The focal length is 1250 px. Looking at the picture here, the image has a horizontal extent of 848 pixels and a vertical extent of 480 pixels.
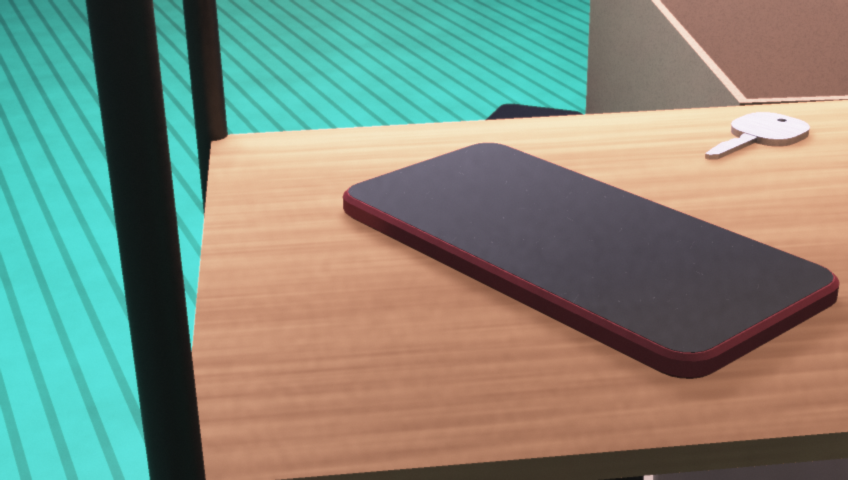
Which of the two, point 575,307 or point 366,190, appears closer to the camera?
point 575,307

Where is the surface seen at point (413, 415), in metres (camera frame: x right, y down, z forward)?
(-0.003, 0.046, 0.330)

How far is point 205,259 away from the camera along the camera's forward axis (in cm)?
41.5

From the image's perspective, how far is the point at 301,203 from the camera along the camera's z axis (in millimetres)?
456

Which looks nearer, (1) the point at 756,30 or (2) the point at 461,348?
(2) the point at 461,348

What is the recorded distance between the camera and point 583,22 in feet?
4.460

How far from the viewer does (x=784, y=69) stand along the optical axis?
40.36 inches

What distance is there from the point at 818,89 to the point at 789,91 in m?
0.024

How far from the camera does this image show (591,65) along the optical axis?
1001 mm

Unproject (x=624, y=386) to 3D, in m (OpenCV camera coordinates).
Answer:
(0.054, 0.040, 0.341)

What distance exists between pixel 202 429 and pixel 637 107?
22.41 inches

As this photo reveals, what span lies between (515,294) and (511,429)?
2.69 inches

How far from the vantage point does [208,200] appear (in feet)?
1.507

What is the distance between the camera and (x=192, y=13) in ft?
1.611

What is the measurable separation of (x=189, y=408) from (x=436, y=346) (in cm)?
9.3

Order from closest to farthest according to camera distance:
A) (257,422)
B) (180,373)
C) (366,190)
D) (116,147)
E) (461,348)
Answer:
(116,147) → (180,373) → (257,422) → (461,348) → (366,190)

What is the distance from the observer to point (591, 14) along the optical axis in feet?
3.257

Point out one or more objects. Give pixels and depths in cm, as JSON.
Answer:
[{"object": "phone", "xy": [596, 256], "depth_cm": 39.4}]
